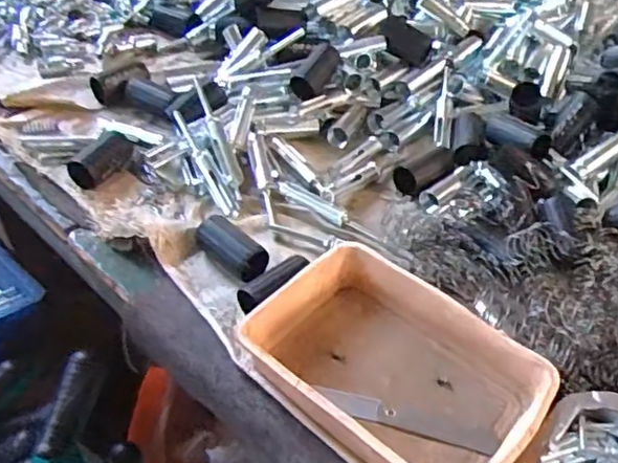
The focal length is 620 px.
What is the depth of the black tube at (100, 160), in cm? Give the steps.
Endpoints: (75, 183), (129, 139)
Physical span ≈ 6.8 cm
Span in pixels = √((129 - 75)² + (183 - 139)²) = 70 px
Depth = focal length · physical span / span in pixels = 620 · 6.8 / 70 = 60.2 cm
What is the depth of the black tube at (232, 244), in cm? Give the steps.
Endpoints: (201, 222), (263, 273)
Physical span ≈ 6.8 cm
Span in pixels = √((263 - 201)² + (273 - 222)²) = 80 px
Depth = focal length · physical span / span in pixels = 620 · 6.8 / 80 = 52.7 cm
